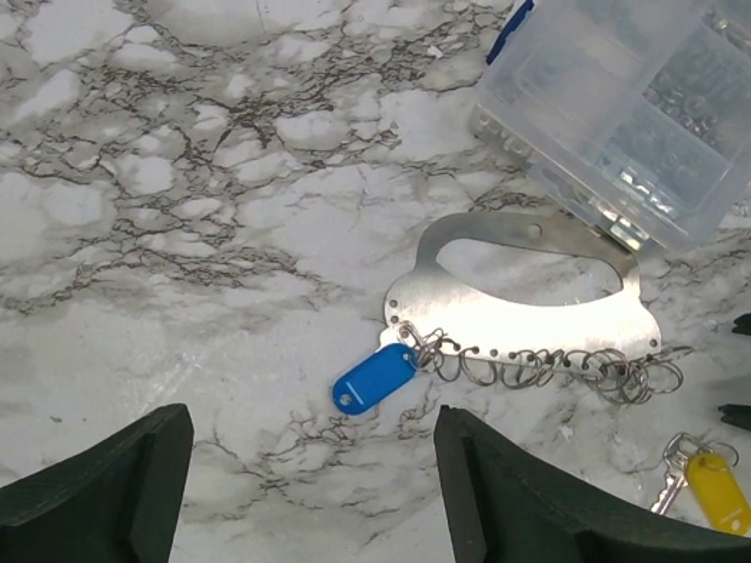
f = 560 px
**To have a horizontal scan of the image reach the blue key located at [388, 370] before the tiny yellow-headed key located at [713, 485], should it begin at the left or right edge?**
left

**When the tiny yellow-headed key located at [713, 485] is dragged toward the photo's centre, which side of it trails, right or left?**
right

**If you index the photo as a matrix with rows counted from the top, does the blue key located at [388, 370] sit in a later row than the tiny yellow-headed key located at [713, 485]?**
no

